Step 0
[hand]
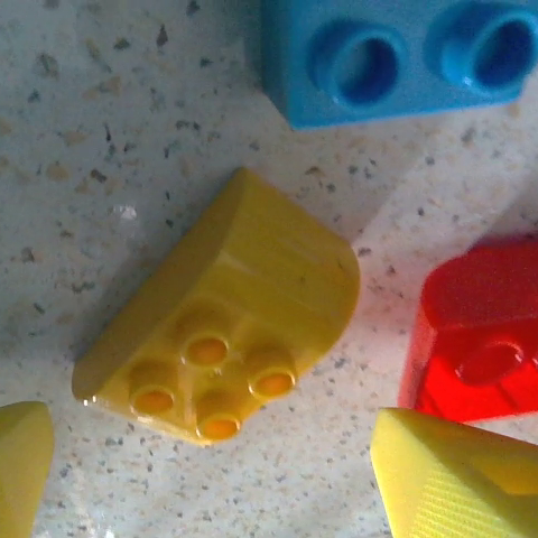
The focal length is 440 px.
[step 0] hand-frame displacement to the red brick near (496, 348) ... 5.5cm to the right; 2.2cm up; 0.0cm forward.
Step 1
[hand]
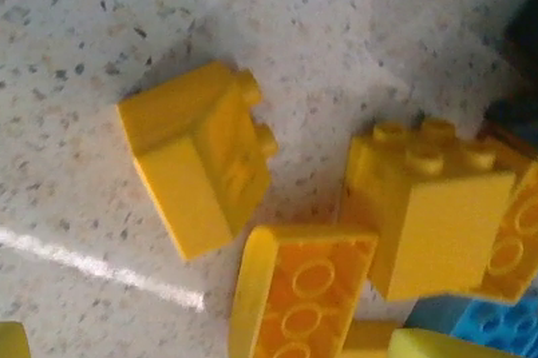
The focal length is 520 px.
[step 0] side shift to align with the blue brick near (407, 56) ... 2.2cm to the right.
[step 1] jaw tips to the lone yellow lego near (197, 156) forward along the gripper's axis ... 3.1cm.
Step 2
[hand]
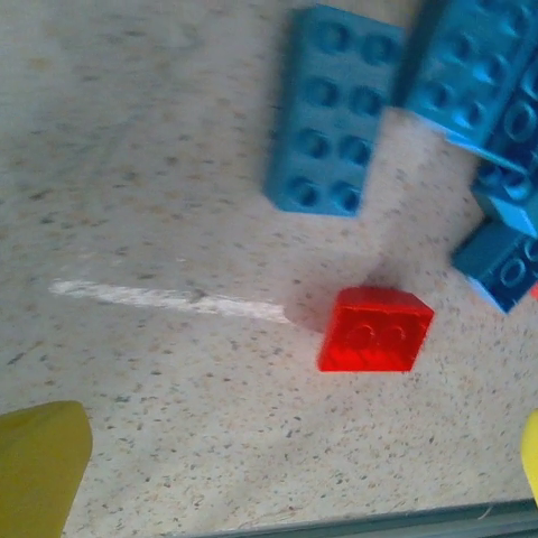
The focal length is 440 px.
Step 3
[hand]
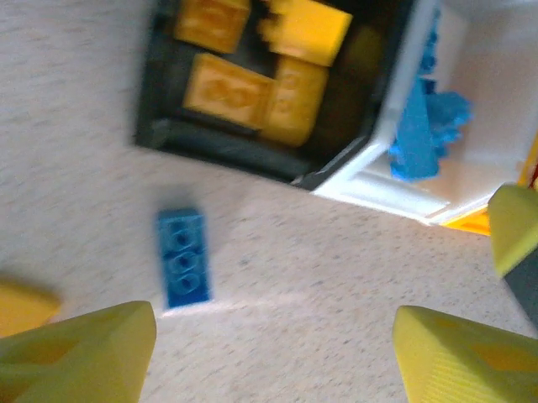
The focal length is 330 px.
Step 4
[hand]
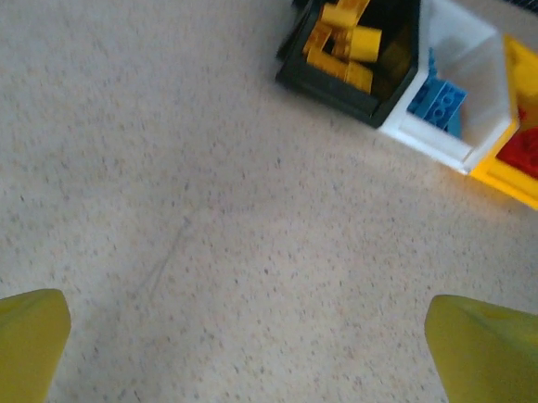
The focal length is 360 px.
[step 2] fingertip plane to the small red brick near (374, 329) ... 8.5cm.
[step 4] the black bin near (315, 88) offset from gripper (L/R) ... 6.6cm to the right.
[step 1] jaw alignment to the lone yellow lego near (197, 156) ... 0.2cm to the left; 2.4cm up.
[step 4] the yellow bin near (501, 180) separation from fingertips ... 42.7cm.
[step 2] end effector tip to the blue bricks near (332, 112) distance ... 9.6cm.
